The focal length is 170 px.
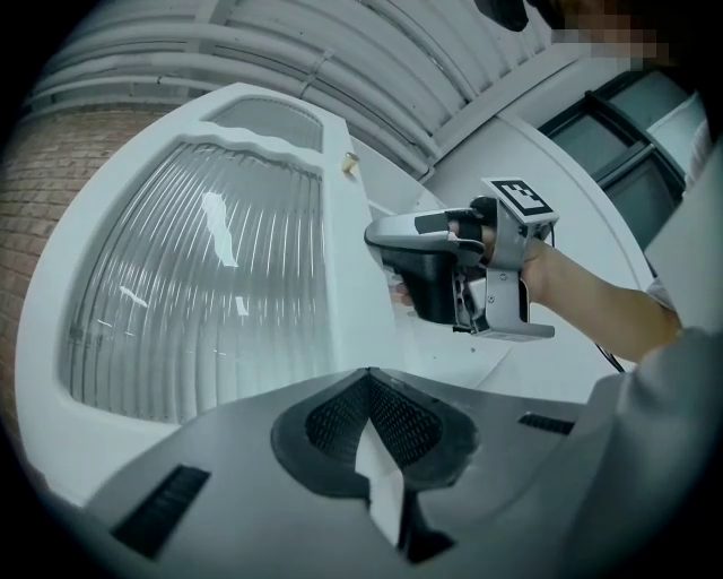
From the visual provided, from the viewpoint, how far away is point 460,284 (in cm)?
15.9

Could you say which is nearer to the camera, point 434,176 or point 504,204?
point 504,204

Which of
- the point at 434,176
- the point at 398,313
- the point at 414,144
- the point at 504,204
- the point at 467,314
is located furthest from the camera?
the point at 434,176

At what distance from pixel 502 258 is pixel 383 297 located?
0.337 ft

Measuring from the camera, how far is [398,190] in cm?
55.8

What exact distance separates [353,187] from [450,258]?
0.137m

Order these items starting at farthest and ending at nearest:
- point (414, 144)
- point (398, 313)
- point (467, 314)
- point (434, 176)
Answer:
point (434, 176) → point (414, 144) → point (398, 313) → point (467, 314)

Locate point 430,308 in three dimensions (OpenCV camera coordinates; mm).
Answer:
(70, 21, 169)

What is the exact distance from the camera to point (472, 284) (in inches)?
4.94

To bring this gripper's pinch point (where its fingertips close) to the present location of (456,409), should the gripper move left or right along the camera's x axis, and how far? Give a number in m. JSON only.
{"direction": "right", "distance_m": 0.030}

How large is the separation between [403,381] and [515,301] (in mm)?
112

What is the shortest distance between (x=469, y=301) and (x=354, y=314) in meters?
0.110

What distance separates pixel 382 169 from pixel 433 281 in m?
0.483

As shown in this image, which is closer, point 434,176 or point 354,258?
point 354,258

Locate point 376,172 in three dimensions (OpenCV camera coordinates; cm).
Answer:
(4.3, -36.9, 48.4)

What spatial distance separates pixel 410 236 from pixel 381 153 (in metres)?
1.167

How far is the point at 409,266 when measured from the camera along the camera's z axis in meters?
0.166

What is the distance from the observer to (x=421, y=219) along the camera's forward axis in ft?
0.438

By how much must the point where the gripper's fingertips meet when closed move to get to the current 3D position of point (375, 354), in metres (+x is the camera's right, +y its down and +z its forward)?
(0.002, -0.001, 0.017)

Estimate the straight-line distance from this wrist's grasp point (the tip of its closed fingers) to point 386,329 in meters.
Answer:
0.035

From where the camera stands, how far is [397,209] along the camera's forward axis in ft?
2.079

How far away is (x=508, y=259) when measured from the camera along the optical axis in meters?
0.110

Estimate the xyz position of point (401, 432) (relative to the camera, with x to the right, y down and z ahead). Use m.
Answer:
(0.020, 0.074, 0.071)

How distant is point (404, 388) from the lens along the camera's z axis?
7.6cm

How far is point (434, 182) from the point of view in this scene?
120.1cm

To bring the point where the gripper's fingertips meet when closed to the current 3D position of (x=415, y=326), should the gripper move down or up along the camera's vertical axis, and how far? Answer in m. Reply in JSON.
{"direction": "down", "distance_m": 0.074}

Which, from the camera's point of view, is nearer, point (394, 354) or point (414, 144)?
point (394, 354)
